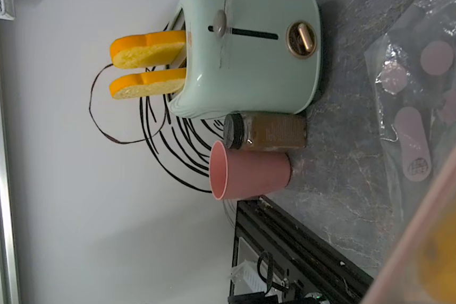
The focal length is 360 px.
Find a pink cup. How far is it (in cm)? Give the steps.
Location: (247, 173)
Endpoints: (209, 170), (290, 170)
Size in the image = 290 - 209 = 81 px
Actual size ≈ 11.7 cm
Depth = focal length × actual size / size in the image = 360 × 11.7 / 81 = 52.0 cm
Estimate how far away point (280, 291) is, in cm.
55.7
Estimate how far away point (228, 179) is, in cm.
46.6
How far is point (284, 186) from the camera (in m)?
0.525
